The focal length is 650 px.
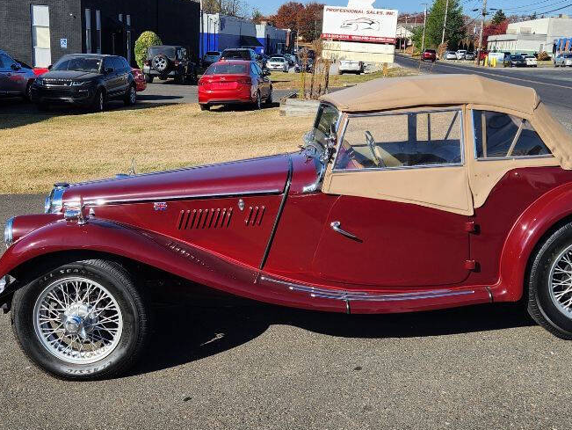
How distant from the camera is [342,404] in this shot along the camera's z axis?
11.8 ft

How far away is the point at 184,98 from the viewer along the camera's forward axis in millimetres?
26295

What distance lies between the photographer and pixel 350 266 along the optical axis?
4148 millimetres

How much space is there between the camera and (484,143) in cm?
422

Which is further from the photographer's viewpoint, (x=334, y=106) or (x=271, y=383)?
(x=334, y=106)

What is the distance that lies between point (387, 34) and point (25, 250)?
39.4m

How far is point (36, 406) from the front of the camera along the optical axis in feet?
12.1

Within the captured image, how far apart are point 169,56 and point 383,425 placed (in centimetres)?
3334

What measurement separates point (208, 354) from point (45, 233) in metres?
1.25

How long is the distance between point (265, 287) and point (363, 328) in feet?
2.95

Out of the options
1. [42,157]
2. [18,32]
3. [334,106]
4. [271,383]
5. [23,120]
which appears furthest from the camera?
[18,32]

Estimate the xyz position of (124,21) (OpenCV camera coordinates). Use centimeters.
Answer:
(-1040, -1249, 4289)

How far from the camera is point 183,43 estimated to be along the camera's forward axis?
185ft

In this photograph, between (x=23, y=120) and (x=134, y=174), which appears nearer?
(x=134, y=174)

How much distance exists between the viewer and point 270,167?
14.5 feet

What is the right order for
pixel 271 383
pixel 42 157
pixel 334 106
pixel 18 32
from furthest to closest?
pixel 18 32 > pixel 42 157 > pixel 334 106 > pixel 271 383

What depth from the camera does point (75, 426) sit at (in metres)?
3.47

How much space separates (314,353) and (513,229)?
1514mm

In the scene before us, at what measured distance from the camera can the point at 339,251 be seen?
4.14 m

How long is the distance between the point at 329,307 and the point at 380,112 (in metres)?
1.33

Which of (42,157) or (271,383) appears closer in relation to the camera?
(271,383)

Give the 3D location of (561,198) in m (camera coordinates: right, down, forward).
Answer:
(1.77, -0.11, 4.13)

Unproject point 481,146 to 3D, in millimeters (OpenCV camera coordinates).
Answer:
(1276, -448, 4217)
